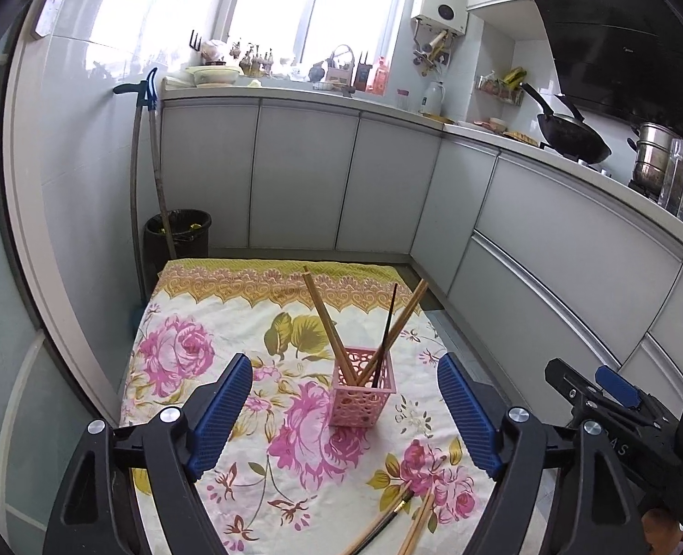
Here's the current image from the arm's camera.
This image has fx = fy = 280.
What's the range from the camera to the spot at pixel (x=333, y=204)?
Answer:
That's 48.1 inches.
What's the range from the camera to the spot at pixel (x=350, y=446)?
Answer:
That's 13.7 inches.
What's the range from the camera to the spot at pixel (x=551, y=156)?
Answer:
That's 23.6 inches.
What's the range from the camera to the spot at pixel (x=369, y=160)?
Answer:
That's 45.0 inches.
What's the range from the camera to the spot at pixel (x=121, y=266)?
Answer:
That's 26.6 inches.
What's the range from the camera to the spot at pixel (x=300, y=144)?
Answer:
That's 40.9 inches.
